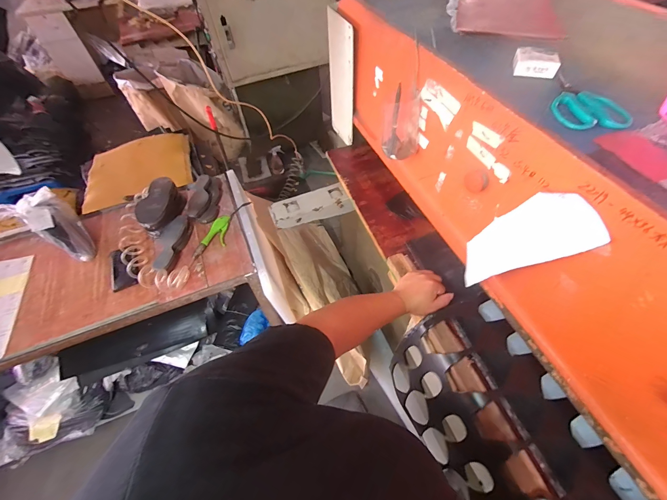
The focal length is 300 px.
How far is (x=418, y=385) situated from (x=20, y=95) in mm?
1137

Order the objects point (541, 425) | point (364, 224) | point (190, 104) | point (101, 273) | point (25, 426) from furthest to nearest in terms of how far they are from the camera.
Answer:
point (190, 104) → point (25, 426) → point (101, 273) → point (364, 224) → point (541, 425)

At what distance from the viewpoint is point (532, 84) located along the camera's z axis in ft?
1.484

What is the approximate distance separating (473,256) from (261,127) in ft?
5.942

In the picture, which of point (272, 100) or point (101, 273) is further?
point (272, 100)

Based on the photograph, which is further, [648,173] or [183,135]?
[183,135]

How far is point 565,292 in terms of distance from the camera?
0.402 meters

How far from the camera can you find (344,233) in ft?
4.805

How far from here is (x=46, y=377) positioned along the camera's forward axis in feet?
3.703

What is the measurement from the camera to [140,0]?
195.1 centimetres

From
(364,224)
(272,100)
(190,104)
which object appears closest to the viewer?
(364,224)

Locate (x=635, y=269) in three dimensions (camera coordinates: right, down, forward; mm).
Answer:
(318, 20, 314)

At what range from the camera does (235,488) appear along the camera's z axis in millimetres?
165

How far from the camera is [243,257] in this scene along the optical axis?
3.128 feet

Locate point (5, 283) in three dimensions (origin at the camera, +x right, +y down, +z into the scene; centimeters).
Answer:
(-102.1, 10.3, 92.9)

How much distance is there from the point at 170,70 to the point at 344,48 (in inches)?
75.01

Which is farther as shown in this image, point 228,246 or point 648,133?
point 228,246

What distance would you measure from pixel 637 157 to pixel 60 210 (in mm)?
1307

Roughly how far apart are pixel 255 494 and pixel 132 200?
1.189 meters

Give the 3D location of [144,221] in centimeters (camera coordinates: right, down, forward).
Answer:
(-63.4, -9.6, 100.2)

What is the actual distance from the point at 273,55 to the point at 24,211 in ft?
3.988

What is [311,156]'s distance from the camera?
2.404 meters

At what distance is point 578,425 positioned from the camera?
0.434 m
